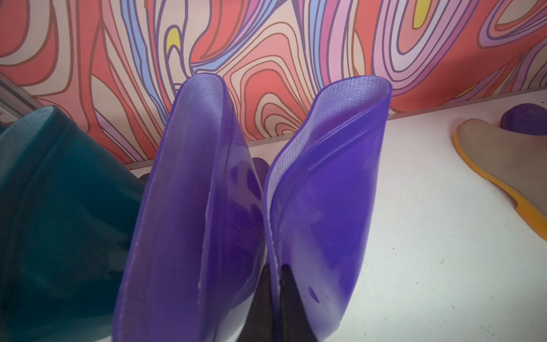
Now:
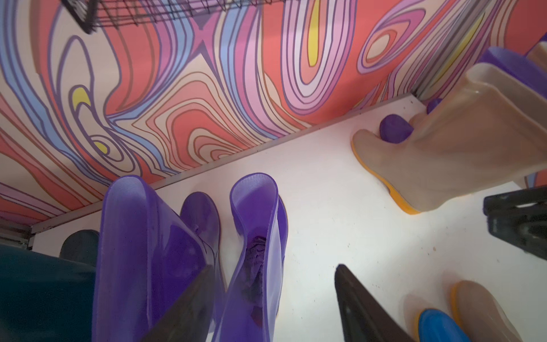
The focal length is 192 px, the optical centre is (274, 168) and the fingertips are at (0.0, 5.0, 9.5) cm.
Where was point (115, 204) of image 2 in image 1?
[187, 105]
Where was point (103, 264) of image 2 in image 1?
[165, 151]
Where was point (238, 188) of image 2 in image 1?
[329, 96]
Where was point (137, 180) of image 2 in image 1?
[214, 85]
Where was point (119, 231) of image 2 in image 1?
[187, 134]
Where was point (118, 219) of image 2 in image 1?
[188, 123]
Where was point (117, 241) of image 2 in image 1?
[183, 141]
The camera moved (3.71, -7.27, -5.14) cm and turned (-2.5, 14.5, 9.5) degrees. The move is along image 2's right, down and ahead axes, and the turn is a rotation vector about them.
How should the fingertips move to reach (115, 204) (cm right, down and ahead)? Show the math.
Match in image 1: (187, 105)
Lens distortion: small
Corrected for the turn = (187, 105) rotated by (2.5, -14.5, -9.5) degrees = (105, 106)
Disparity in y = 106 − 204 = -98 px
Pixels from centre = 106 − 168 = -62 px
Depth = (focal length × move down − pixels from centre × move ahead) / disparity = (192 × (-7.27) − (-62) × (-5.14)) / (-98) = (-1395.84 − 318.68) / (-98) = -1714.52 / (-98) = 17.5 cm
Right of the camera ≈ -14.6 cm
Down from the camera ≈ 3.1 cm
Offset = (right, down, depth) − fingertips = (-14.6, 3.1, 17.5) − (0.0, 5.0, 9.5) = (-14.6, -1.9, 8.0) cm
Is that point where the fingertips would close? no
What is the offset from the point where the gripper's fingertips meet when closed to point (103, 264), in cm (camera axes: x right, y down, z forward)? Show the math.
Match in image 1: (165, 151)
Lens distortion: small
Corrected for the turn = (165, 151) rotated by (2.5, -14.5, -9.5) degrees = (85, 165)
Disparity in y = 165 − 264 = -99 px
Pixels from centre = 165 − 168 = -3 px
Depth = (focal length × move down − pixels from centre × move ahead) / disparity = (192 × (-7.27) − (-3) × (-5.14)) / (-99) = (-1395.84 − 15.42) / (-99) = -1411.26 / (-99) = 14.3 cm
Right of the camera ≈ -12.8 cm
Down from the camera ≈ 6.7 cm
Offset = (right, down, depth) − fingertips = (-12.8, 6.7, 14.3) − (0.0, 5.0, 9.5) = (-12.8, 1.7, 4.8) cm
Is that point where the fingertips would close? no
